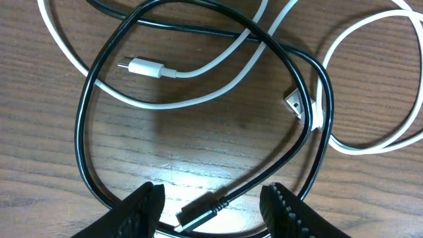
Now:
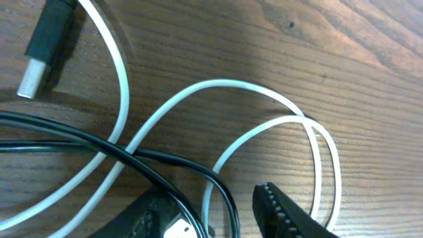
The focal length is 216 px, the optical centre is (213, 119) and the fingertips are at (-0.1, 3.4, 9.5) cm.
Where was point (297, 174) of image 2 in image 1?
[404, 68]
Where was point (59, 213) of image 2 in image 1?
[221, 78]
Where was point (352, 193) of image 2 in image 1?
out of view
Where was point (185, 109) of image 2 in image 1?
[306, 4]
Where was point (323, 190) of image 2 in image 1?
out of view
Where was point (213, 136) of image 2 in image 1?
[326, 28]
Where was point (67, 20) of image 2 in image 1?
out of view
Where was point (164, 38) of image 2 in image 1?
out of view
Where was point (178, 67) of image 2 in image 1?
out of view
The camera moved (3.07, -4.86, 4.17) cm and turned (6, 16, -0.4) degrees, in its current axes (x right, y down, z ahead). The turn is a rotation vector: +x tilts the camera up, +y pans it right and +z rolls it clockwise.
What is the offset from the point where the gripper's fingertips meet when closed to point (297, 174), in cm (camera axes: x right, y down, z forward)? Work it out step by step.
In image 1: (404, 68)
Lens distortion: small
Corrected for the turn = (404, 68) rotated by (-6, -16, 0.4) degrees = (314, 99)
Parallax in y = 99 - 174 = -75 px
Pixels from centre = 99 - 119 = -20 px
Depth = (focal length × move down - pixels from centre × move ahead) / parallax = (216 × (-4.86) - (-20) × 4.17) / (-75) = (-1049.76 - (-83.4)) / (-75) = -966.36 / (-75) = 12.9 cm
Right of the camera = (x - centre x) × depth / focal length = (297 - 213) × 12.9 / 216 = 5.0 cm
Down from the camera = (y - centre y) × depth / focal length = (174 - 119) × 12.9 / 216 = 3.3 cm
Offset = (right, down, depth) - fingertips = (5.0, 3.3, 12.9) - (-0.1, 3.4, 9.5) = (5.1, -0.1, 3.4) cm
Between the fingers? no
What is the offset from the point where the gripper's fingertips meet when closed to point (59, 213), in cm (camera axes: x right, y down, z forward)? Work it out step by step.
In image 1: (221, 78)
Lens distortion: small
Corrected for the turn = (221, 78) rotated by (-6, -16, 0.4) degrees = (160, 100)
Parallax in y = 100 - 213 = -113 px
Pixels from centre = 100 - 119 = -19 px
Depth = (focal length × move down - pixels from centre × move ahead) / parallax = (216 × (-4.86) - (-19) × 4.17) / (-113) = (-1049.76 - (-79.23)) / (-113) = -970.53 / (-113) = 8.6 cm
Right of the camera = (x - centre x) × depth / focal length = (59 - 213) × 8.6 / 216 = -6.1 cm
Down from the camera = (y - centre y) × depth / focal length = (213 - 119) × 8.6 / 216 = 3.7 cm
Offset = (right, down, depth) - fingertips = (-6.1, 3.7, 8.6) - (-0.1, 3.4, 9.5) = (-6.0, 0.3, -0.9) cm
Between the fingers? no
